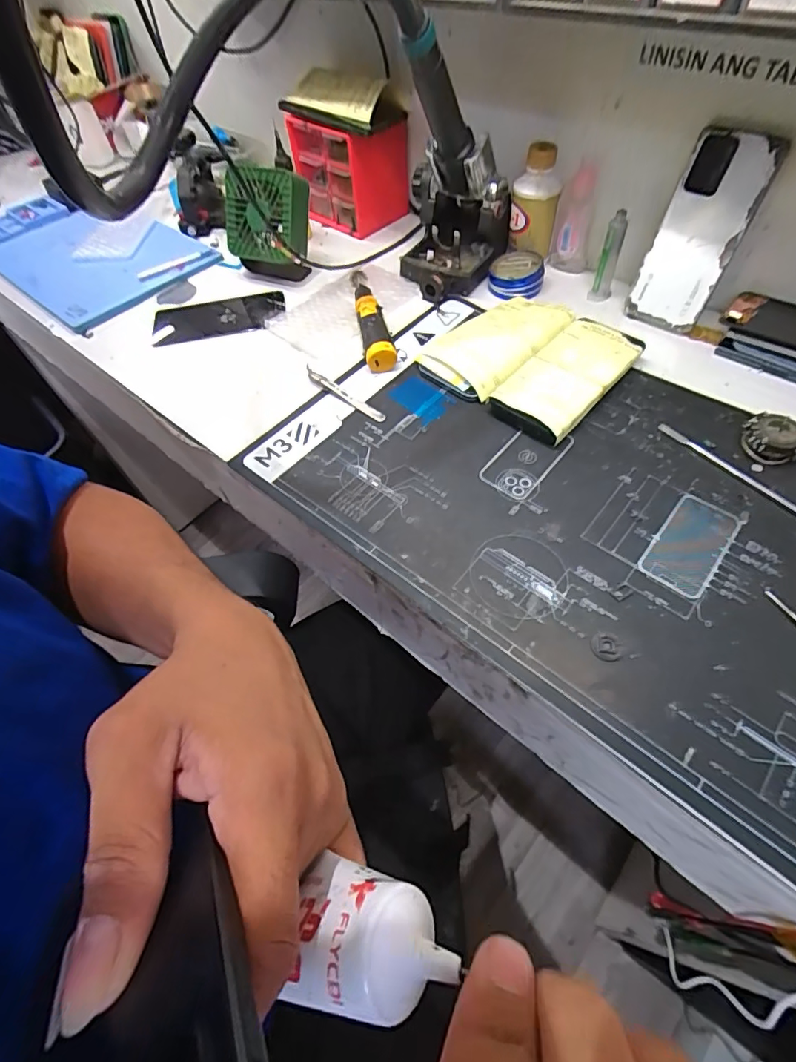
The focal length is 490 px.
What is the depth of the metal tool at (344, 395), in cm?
49.2
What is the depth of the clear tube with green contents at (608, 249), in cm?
53.6
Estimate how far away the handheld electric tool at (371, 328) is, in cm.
54.4
